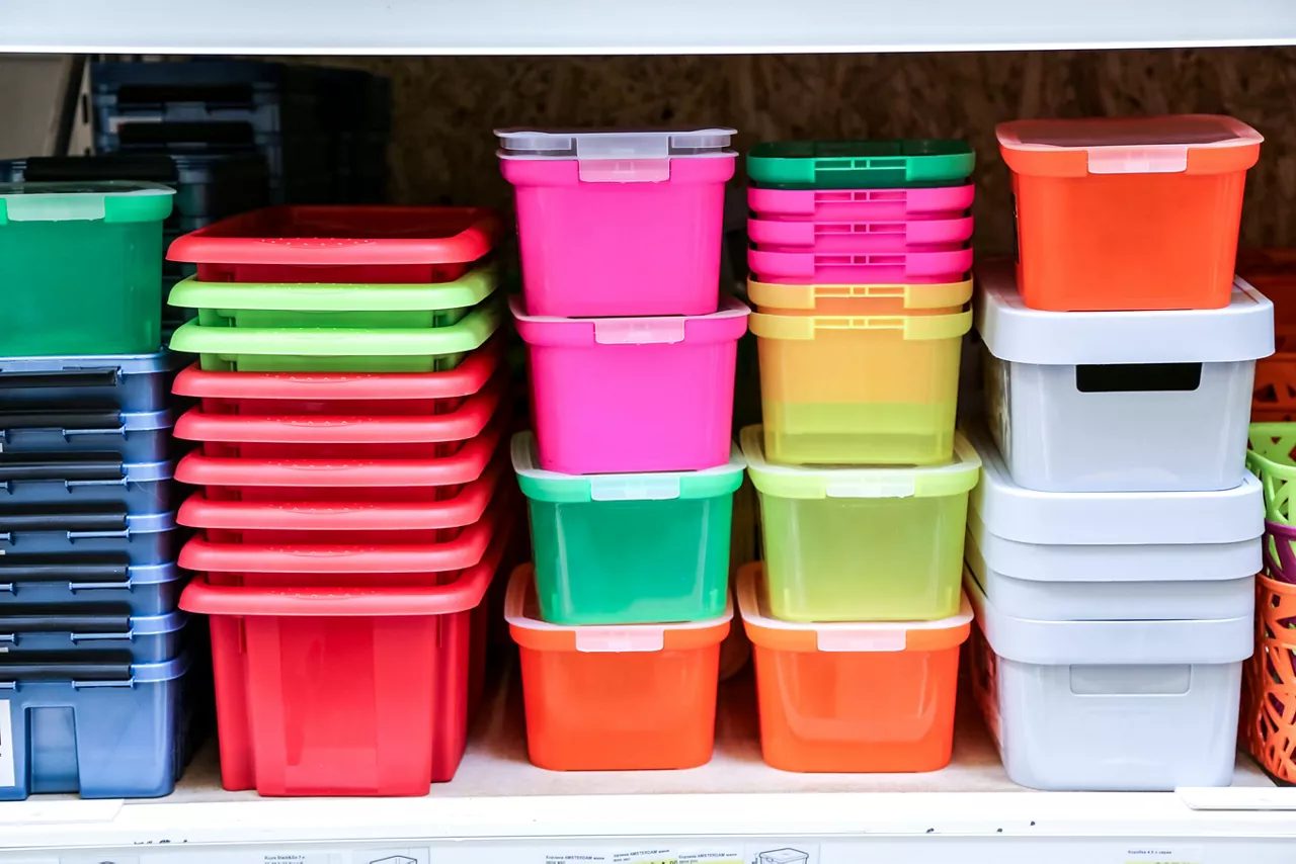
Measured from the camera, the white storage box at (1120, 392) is 1.82 metres away.
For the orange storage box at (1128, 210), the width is 0.20 metres.
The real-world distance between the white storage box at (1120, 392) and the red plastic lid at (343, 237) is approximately 0.78 metres.
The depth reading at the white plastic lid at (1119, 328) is 1.76 metres.
